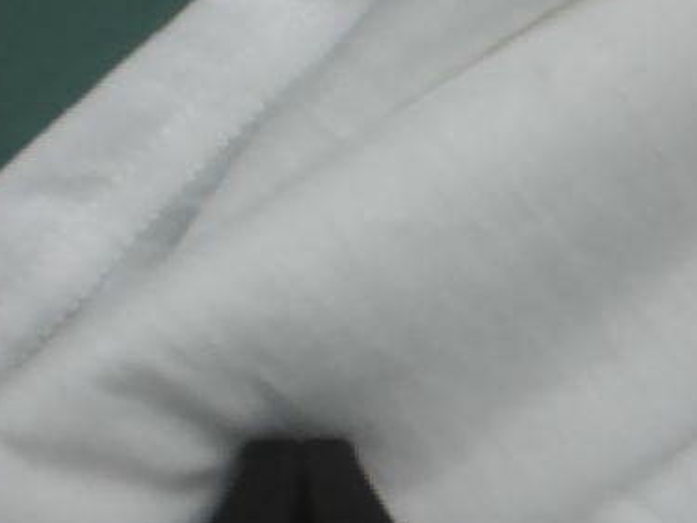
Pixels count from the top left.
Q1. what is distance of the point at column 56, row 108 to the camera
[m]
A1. 0.114

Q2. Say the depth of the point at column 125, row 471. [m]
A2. 0.108

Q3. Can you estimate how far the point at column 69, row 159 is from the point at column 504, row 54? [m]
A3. 0.056

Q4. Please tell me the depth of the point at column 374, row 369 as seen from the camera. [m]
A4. 0.113

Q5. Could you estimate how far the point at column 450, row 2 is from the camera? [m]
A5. 0.118

